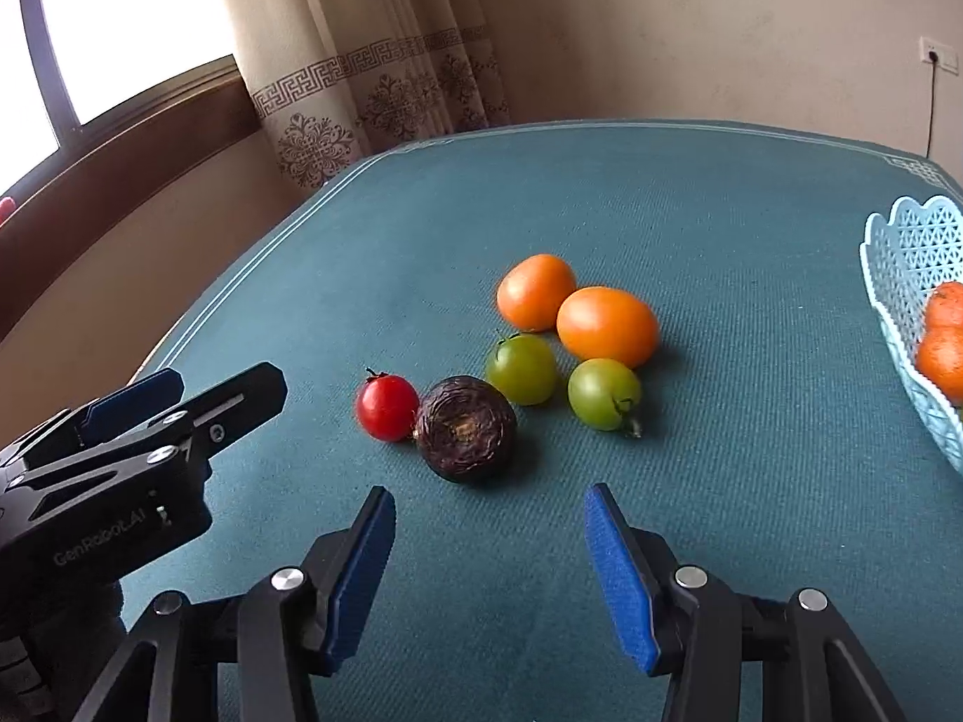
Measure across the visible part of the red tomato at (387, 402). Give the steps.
Actual span: about 3.0 cm
Edge pixels: (377, 439), (395, 375)
Span in pixels = sqrt((395 - 377)^2 + (439 - 375)^2) = 66 px
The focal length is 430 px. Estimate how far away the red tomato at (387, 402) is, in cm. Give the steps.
Distance from the camera = focal length * actual span / span in pixels = 430 * 3.0 / 66 = 19.5 cm
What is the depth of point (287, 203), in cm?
67.2
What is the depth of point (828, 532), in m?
0.112
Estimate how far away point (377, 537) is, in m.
0.098
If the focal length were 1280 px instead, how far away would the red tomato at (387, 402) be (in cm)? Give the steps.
Distance from the camera = focal length * actual span / span in pixels = 1280 * 3.0 / 66 = 58.2 cm
